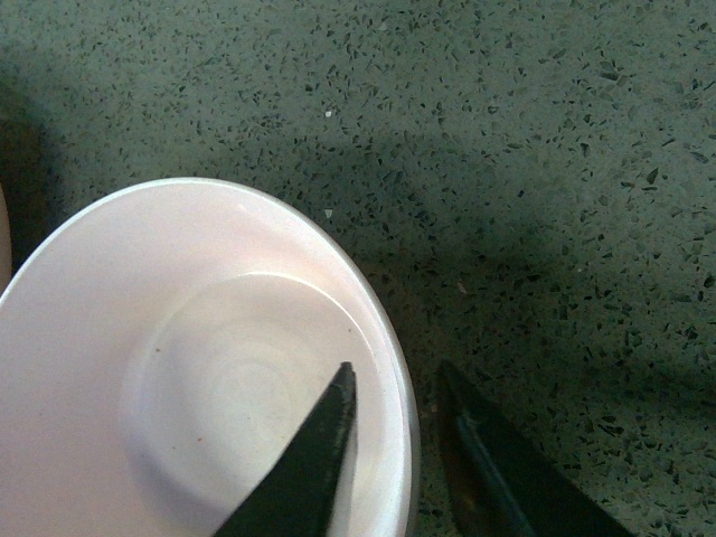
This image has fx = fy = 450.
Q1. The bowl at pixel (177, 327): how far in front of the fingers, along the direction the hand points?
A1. 4.2 cm in the pointing direction.

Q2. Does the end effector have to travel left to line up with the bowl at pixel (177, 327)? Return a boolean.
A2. true

